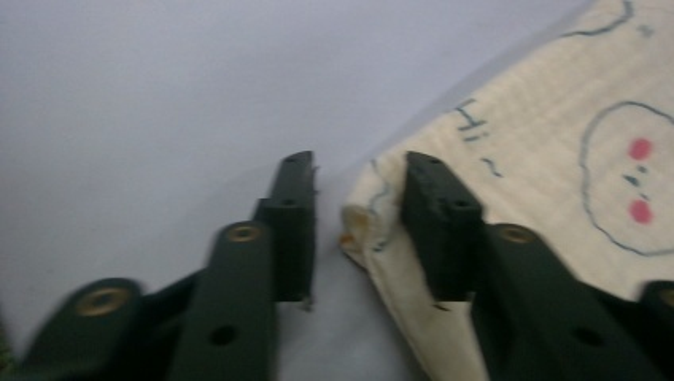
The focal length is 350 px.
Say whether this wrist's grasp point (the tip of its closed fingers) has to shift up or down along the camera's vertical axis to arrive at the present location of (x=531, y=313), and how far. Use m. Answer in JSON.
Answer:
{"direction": "down", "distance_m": 0.018}

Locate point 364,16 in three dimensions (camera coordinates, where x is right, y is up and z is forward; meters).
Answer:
(0.012, 0.074, 0.145)

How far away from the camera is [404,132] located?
126 mm

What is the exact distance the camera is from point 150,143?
11.8 cm

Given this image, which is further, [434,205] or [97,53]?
[97,53]

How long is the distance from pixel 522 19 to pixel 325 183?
0.395 ft

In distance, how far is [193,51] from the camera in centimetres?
13.3

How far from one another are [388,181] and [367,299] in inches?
1.30

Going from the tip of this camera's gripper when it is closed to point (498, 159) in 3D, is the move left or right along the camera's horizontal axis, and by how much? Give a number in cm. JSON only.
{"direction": "right", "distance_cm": 4.2}

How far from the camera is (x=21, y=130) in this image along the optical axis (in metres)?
0.116

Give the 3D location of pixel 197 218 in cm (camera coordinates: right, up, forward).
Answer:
(-4.4, -0.9, 11.0)

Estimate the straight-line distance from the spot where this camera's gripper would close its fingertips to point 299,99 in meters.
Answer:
0.046

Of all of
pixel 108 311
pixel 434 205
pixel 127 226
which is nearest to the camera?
pixel 108 311

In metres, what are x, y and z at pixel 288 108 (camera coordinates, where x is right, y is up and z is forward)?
(-0.018, 0.030, 0.127)

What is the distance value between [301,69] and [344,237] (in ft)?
0.238

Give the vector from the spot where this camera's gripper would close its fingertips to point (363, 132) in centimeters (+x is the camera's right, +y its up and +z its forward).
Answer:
(0.0, 2.3, 1.3)

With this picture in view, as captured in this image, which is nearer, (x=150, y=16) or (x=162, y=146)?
(x=162, y=146)

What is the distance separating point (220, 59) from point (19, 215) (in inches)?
3.28

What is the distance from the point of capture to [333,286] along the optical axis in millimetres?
94

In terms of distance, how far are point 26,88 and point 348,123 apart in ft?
0.381

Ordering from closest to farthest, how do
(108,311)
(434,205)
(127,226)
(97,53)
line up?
(108,311)
(434,205)
(127,226)
(97,53)

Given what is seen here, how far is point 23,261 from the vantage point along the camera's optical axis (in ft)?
0.333

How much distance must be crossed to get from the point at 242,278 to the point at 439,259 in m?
0.043

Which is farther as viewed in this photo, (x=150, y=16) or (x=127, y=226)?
(x=150, y=16)

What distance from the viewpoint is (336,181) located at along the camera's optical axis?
105mm

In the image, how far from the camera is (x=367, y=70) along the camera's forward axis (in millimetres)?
135

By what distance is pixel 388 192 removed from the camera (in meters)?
0.098
